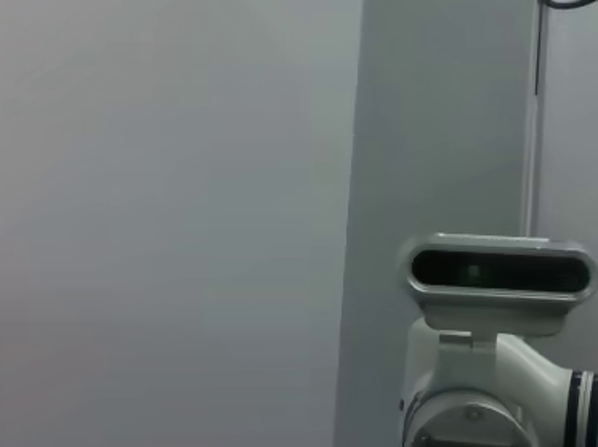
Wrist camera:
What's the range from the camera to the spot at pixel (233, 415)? about 0.823 m
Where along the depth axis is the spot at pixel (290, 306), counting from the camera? about 0.833 m
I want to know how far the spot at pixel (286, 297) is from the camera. about 0.834 m
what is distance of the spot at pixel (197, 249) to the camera about 0.842 m
